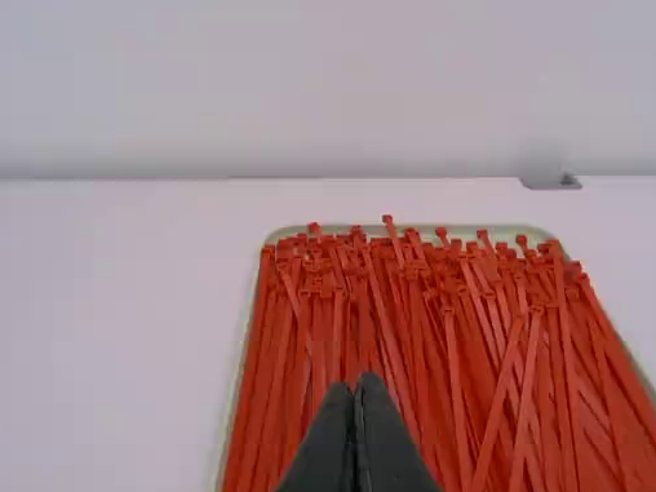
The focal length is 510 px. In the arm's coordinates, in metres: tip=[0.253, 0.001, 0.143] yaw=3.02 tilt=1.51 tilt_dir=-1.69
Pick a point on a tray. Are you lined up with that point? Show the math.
Tray: at (236, 385)
Spot straight below the gripper: below the image
Offset right in the image: about -0.074 m
Offset up in the image: about 0.159 m
Image right, in the arm's axes = (cos(yaw), sin(yaw)) = (cos(3.02), sin(3.02)) = (-0.993, 0.121)
Image up, in the arm's axes = (-sin(yaw), cos(yaw)) = (-0.121, -0.993)
Move = offset right * image right + offset up * image up = -0.074 * (-0.993, 0.121) + 0.159 * (-0.121, -0.993) = (0.054, -0.167) m
New position = tip + move = (0.253, 0.001) + (0.054, -0.167) = (0.307, -0.166) m
Distance to move = sqrt(0.054^2 + (-0.167)^2) = 0.176 m
Lined up (within 0.02 m)? 0.176 >= 0.02, so no
